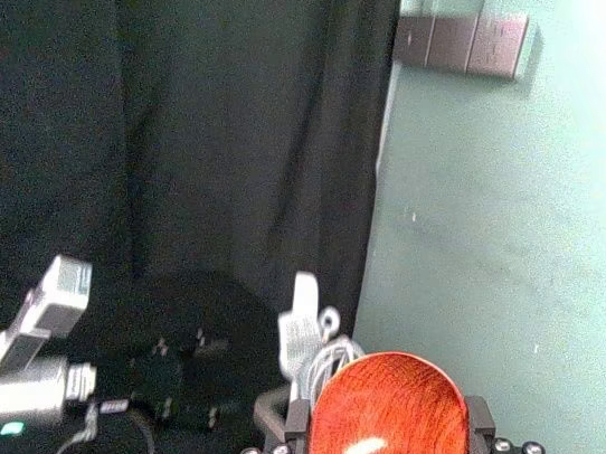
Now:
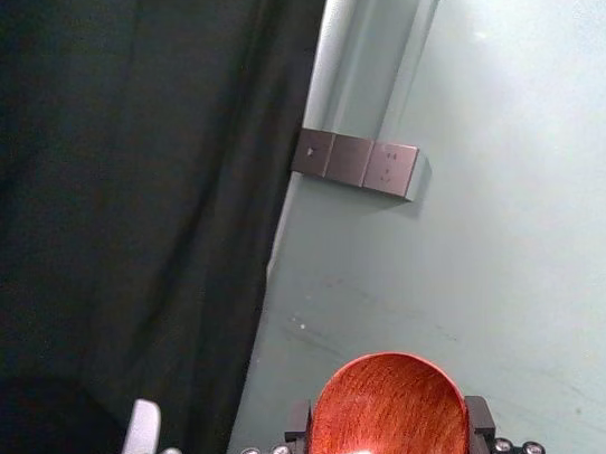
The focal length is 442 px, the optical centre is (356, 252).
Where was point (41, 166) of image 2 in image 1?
[173, 89]
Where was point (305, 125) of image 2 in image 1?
[403, 10]
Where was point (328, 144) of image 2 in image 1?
[428, 29]
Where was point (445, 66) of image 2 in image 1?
out of view
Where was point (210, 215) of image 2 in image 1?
[319, 117]
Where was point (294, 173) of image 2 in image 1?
[395, 65]
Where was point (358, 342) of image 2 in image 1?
[469, 229]
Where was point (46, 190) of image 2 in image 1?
[180, 111]
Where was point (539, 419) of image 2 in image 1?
out of view
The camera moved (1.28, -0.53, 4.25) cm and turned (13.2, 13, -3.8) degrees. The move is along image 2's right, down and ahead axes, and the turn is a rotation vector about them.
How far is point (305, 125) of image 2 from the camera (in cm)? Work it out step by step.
In image 1: (403, 10)
Lens distortion: small
Without the rotation = (403, 10) rotated by (-13.2, -13, 3.8) degrees = (314, 130)
Disparity in x = 314 - 305 = 9 px, too small to triangulate
Estimated depth ≈ 87.6 cm
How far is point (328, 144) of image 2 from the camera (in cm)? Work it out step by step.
In image 1: (428, 29)
Lens distortion: small
Without the rotation = (428, 29) rotated by (-13.2, -13, 3.8) degrees = (335, 149)
Disparity in x = 335 - 328 = 7 px, too small to triangulate
Estimated depth ≈ 82.7 cm
